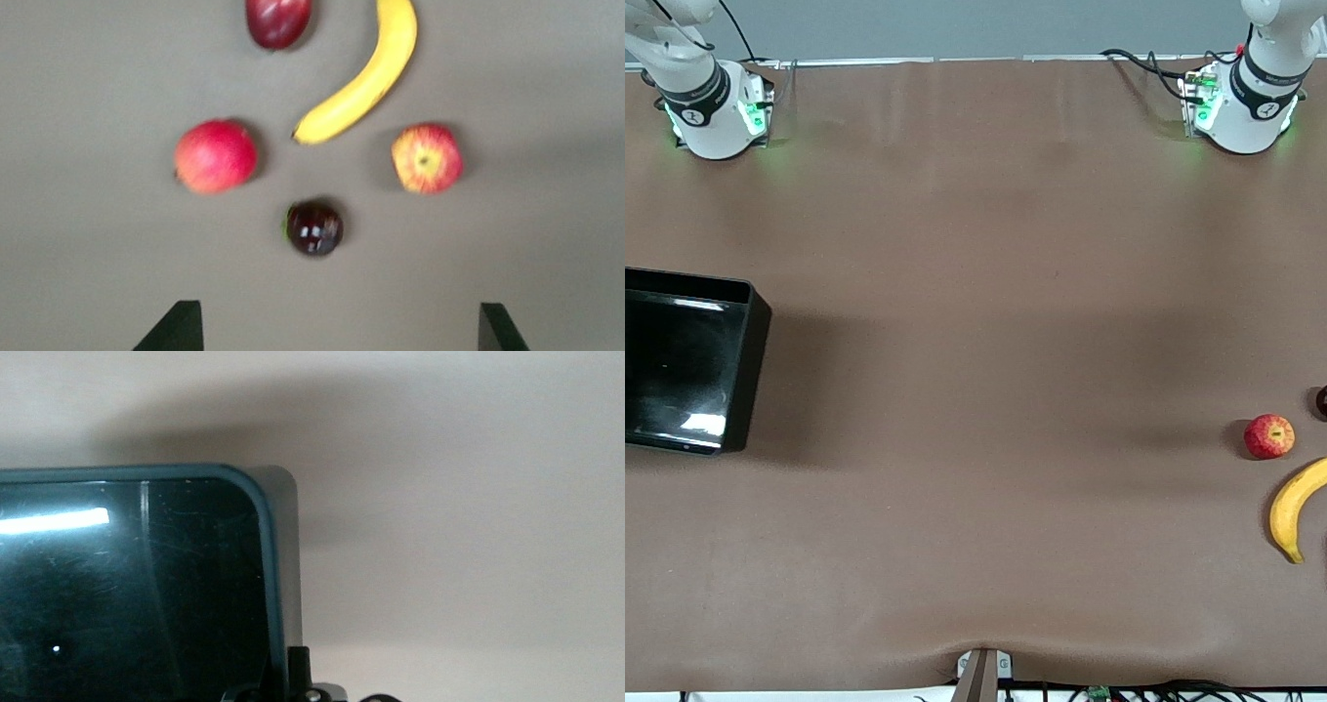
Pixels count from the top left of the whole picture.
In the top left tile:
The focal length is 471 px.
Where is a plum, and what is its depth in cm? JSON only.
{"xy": [313, 227], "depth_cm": 47.4}
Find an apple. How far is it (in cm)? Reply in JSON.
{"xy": [425, 158], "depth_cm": 44.6}
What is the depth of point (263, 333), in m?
0.548
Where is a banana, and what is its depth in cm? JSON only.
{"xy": [370, 68], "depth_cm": 46.1}
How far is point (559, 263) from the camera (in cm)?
51.4
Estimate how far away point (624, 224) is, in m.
0.503
